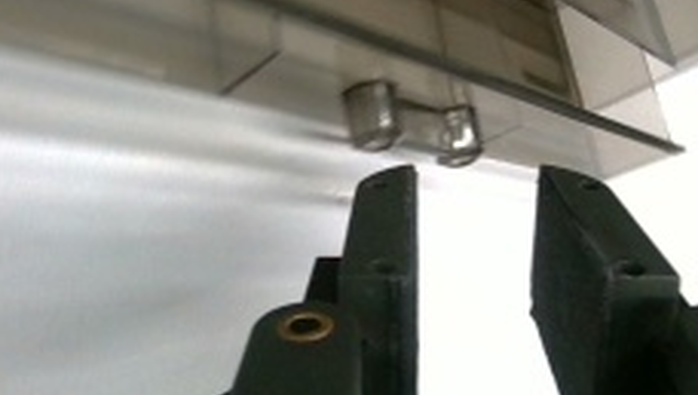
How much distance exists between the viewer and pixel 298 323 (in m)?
0.07

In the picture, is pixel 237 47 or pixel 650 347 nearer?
pixel 650 347

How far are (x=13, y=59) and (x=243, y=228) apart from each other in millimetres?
46

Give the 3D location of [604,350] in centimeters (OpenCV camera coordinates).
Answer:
(2.9, 1.7, 7.3)

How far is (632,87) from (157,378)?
17.4cm

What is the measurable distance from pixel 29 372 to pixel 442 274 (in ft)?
0.30

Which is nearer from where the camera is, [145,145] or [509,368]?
[145,145]

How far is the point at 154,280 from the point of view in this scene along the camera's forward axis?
0.11m

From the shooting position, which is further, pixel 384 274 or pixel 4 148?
pixel 4 148

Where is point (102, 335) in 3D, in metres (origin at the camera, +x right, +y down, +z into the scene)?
(-0.036, 0.020, 0.103)

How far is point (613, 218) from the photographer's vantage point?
81mm

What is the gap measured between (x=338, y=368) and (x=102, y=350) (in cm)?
5.4

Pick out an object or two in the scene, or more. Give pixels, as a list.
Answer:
- small metal handle (414, 120)

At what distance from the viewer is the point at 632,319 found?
71 millimetres

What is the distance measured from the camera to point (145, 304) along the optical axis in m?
0.11

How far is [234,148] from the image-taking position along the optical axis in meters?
0.13

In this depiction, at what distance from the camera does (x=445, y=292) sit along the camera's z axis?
0.518 feet

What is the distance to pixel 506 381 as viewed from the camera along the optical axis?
0.16 m
